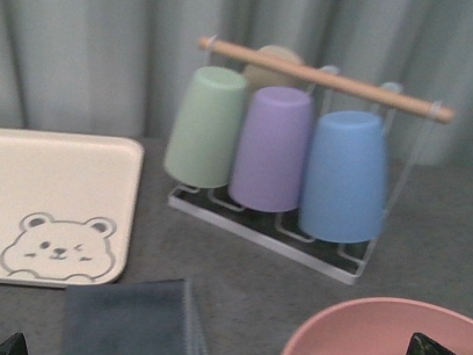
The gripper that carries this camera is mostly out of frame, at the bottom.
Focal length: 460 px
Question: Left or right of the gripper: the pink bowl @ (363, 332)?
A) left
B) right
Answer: B) right

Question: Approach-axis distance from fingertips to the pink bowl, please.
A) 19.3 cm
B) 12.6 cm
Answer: A) 19.3 cm

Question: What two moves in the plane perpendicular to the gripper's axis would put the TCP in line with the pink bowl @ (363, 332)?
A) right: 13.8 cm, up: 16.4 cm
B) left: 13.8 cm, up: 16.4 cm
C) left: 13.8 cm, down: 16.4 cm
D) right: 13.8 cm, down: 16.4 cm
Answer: D) right: 13.8 cm, down: 16.4 cm

